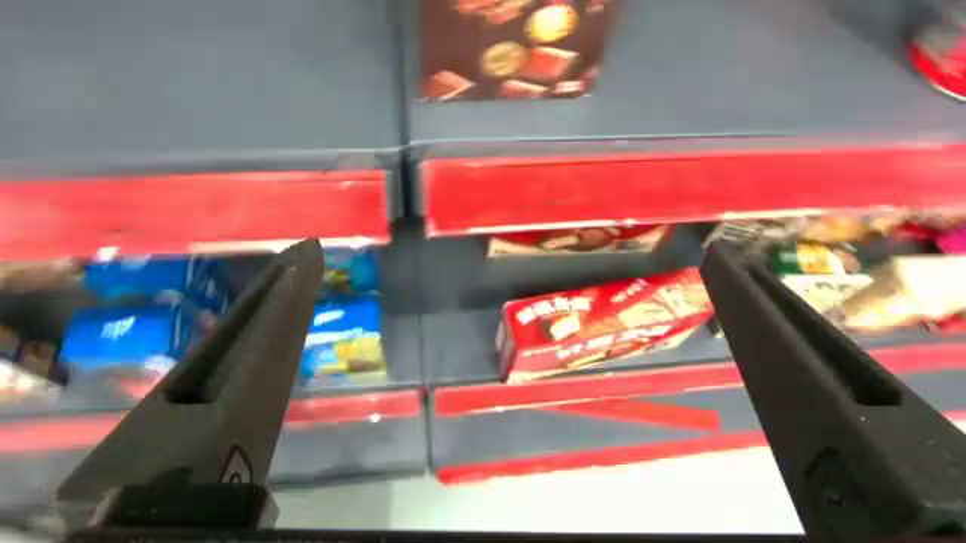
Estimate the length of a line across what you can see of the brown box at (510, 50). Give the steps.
Actual size ≈ 8.7 cm
Endpoints: (420, 50), (602, 50)
Apparent size = 602 - 420 = 182 px
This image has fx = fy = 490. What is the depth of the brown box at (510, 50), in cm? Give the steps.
Depth = focal length · actual size / apparent size = 490 · 8.7 / 182 = 23.4 cm
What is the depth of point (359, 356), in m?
0.538
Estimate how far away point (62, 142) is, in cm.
22.7
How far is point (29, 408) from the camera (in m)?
0.534
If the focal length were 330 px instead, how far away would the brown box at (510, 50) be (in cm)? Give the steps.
Depth = focal length · actual size / apparent size = 330 · 8.7 / 182 = 15.8 cm
